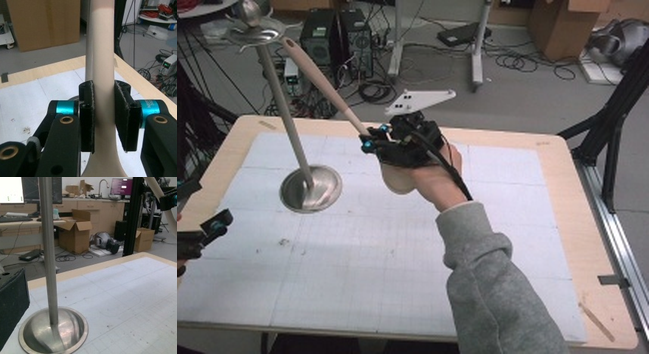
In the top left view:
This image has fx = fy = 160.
Prompt: Compare point (86, 156) with point (172, 107): which one is closer to the camera?
Response: Point (86, 156).

Prompt: Work out how far the ladle handle located at (104, 66) is from the camera's viewpoint.
Response: 81 mm.

Prompt: Note to self: check how much farther point (122, 41) is from the camera than point (75, 8).
Response: 447 mm.

Prompt: Can you tell how far point (90, 132) is from the camera?
Response: 75 mm.

Prompt: Which is nearer to the camera, would you say: point (113, 98) or point (23, 94)?
Response: Point (113, 98).

Prompt: Could you tell me how far apart the ladle handle located at (104, 66) and point (90, 132) really are?
Response: 33 mm.

